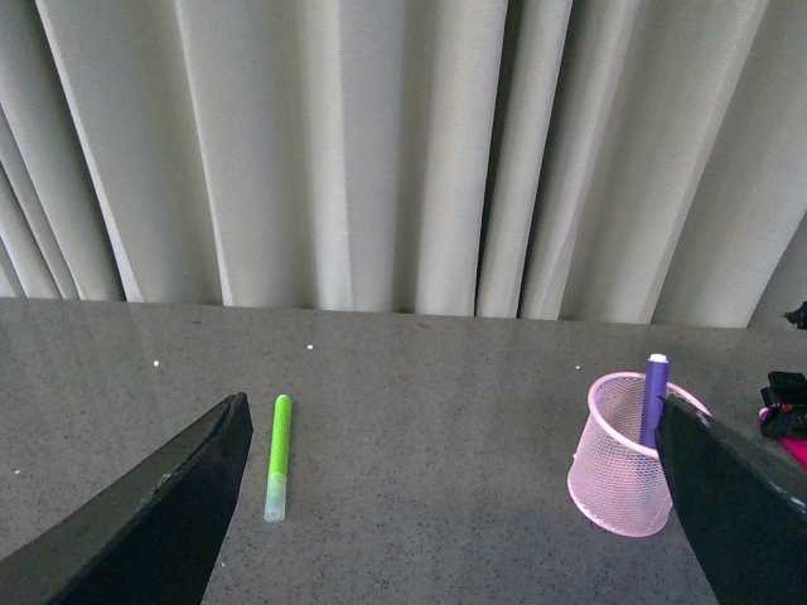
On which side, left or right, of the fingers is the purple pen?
right

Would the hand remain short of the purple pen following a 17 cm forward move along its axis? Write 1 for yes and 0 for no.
1

